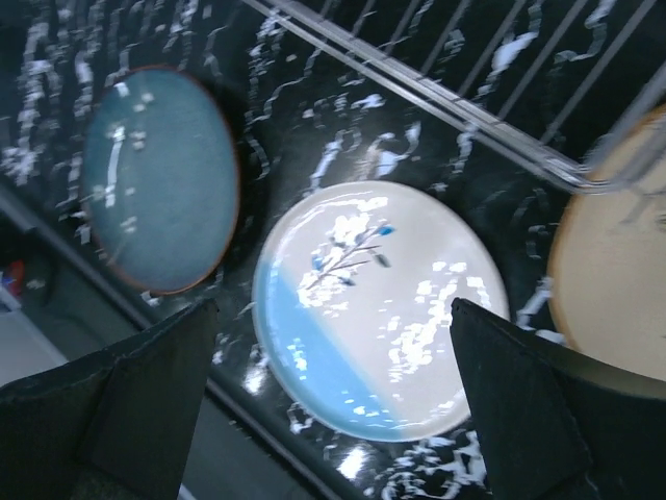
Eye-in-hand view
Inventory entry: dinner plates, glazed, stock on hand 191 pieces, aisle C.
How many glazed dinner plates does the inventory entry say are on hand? 191 pieces
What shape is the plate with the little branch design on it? Round
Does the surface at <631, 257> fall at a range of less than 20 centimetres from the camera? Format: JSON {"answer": false}
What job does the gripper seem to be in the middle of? It seems to be getting ready to pick up a plate, perhaps to put it in the rack.
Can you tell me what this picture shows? A gripper is held over a dark, marbled, glossy surface with several plates on it and part of a metal wire rack at the top.
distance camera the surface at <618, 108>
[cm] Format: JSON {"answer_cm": 24.4}
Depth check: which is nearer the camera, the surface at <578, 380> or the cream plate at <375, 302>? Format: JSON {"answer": "surface at <578, 380>"}
